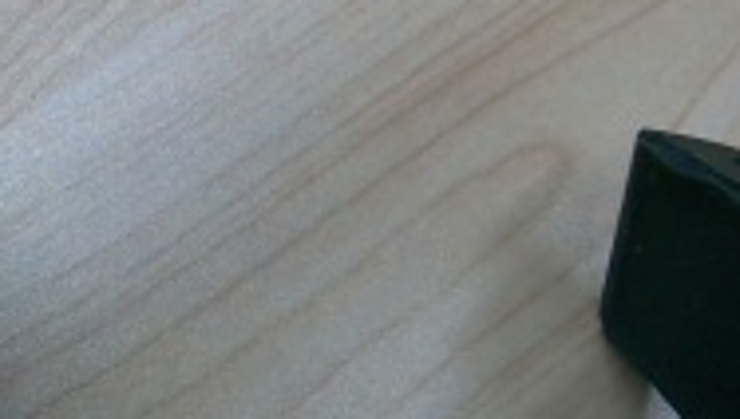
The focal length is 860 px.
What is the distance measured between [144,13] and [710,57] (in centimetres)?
7.7

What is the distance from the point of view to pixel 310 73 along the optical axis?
0.114 meters

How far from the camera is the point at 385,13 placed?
4.73 inches

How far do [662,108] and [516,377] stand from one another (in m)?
0.043

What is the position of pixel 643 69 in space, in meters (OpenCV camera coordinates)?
(0.036, -0.019, 0.125)

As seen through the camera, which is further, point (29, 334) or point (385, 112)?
point (385, 112)

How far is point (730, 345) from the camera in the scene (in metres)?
0.087

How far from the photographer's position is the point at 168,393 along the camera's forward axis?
0.095 meters

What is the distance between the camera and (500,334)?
0.348ft

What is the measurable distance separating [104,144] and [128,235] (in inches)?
0.50

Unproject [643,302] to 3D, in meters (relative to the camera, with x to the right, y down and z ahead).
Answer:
(0.027, 0.009, 0.096)

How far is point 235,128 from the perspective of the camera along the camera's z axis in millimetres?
109

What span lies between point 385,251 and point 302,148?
0.017 m

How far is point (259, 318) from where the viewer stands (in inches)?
3.95

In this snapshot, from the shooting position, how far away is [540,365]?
10.6 centimetres

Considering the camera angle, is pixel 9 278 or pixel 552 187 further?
pixel 552 187

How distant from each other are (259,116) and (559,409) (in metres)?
0.050

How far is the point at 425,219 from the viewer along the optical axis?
110 mm

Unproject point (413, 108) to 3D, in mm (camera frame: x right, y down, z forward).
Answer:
(5, -13, 115)
